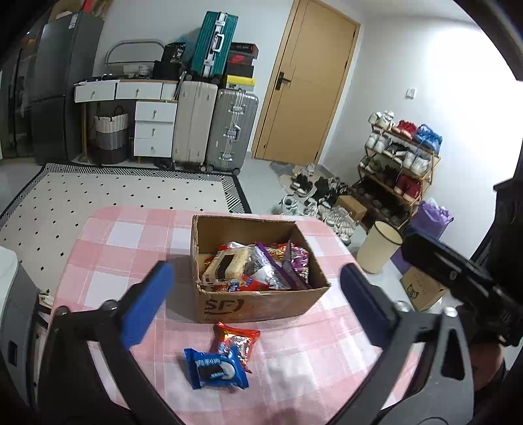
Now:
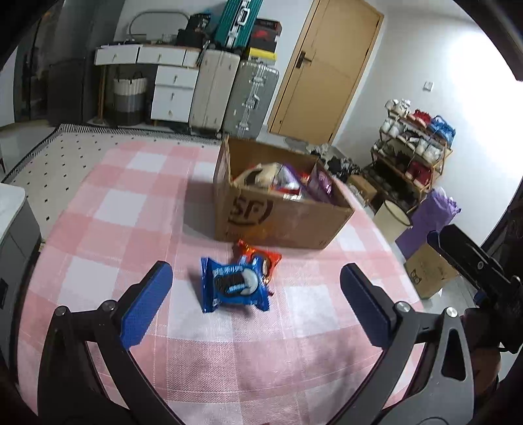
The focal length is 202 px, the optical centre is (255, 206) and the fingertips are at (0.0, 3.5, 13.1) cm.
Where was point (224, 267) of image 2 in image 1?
[204, 359]
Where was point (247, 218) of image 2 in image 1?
[221, 310]
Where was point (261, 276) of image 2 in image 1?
[239, 361]
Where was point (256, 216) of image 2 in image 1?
[230, 308]
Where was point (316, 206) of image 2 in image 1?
[289, 293]
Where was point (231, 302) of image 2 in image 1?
[214, 384]
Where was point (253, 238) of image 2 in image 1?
[232, 319]
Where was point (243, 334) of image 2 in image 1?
[228, 404]
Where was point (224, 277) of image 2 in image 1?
[205, 367]
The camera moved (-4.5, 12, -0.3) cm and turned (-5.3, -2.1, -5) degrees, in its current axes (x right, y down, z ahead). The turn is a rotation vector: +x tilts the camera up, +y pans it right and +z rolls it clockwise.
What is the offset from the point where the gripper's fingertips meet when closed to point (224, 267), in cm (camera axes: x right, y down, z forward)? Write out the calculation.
Match in image 1: (204, 359)
Lens distortion: too large to triangulate
Depth: about 25.8 cm
Right of the camera: about -4.1 cm
Down from the camera: about 8.2 cm
Offset = (right, down, depth) - fingertips = (-4.1, 8.2, 25.8) - (0.0, 3.5, 13.1) = (-4.1, 4.7, 12.7) cm
Between the fingers? no
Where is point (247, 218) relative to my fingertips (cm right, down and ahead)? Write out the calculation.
Match in image 1: (221, 310)
Lens distortion: too large to triangulate
Depth: about 32.0 cm
Right of the camera = (x - centre x) * depth / focal length = (247 - 255) * 32.0 / 202 = -1.3 cm
Down from the camera = (y - centre y) * depth / focal length = (218 - 206) * 32.0 / 202 = 1.9 cm
Offset = (right, down, depth) - fingertips = (-1.3, 1.9, 32.0) - (0.0, 3.5, 13.1) = (-1.3, -1.6, 18.9) cm
Between the fingers? no
